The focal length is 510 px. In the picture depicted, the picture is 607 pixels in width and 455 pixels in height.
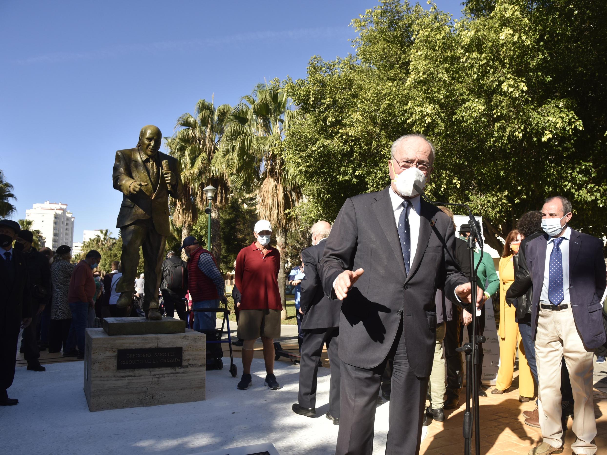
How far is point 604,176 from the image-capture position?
43.1 ft

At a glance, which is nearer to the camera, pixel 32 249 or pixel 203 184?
pixel 32 249

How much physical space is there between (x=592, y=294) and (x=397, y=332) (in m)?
2.21

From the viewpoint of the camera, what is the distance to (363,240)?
266 centimetres

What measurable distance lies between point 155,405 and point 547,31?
12.4m

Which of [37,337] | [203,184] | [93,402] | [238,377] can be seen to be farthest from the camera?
[203,184]

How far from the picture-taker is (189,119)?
23418 mm

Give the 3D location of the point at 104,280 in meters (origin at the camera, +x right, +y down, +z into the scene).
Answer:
(-4.49, 1.20, 11.47)

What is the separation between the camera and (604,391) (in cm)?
634

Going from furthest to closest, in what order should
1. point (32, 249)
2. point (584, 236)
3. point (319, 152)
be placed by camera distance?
point (319, 152) > point (32, 249) > point (584, 236)

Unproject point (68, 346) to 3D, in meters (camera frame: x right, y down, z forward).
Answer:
(-4.07, 2.07, 8.82)

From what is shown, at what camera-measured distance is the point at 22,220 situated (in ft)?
226

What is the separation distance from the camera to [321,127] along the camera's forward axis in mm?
18294

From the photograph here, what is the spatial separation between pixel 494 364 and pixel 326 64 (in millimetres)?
15433

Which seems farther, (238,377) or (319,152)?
(319,152)

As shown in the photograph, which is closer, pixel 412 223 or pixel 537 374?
pixel 412 223

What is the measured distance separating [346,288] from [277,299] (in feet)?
12.6

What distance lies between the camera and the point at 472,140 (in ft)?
43.8

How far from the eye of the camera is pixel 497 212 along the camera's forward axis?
44.2ft

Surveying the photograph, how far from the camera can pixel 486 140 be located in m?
12.7

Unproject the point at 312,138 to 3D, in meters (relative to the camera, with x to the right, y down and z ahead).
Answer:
(0.31, -3.15, 17.84)

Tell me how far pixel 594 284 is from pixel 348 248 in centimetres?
239

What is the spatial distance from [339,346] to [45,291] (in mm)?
6319
